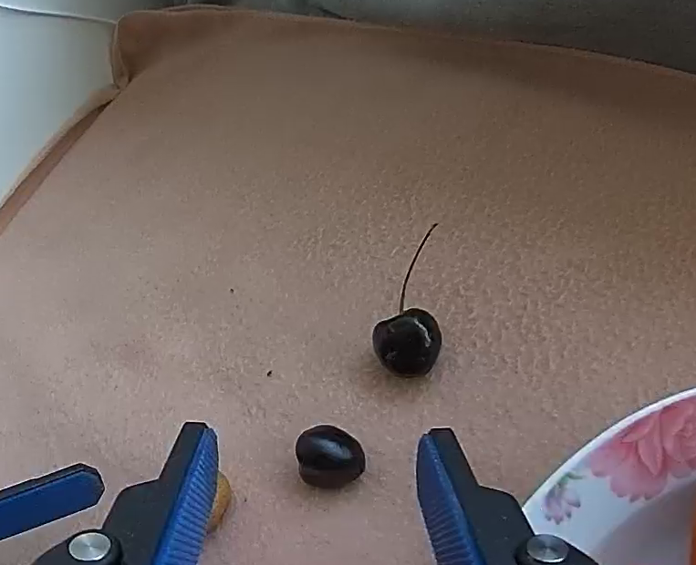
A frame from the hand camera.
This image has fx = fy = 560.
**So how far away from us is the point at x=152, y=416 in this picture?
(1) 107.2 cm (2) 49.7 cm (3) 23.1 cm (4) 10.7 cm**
3

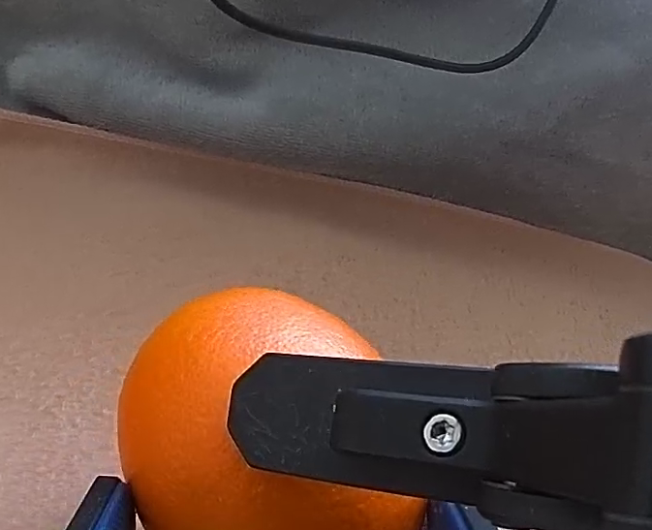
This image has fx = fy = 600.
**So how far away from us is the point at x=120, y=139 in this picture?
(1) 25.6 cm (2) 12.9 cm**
1

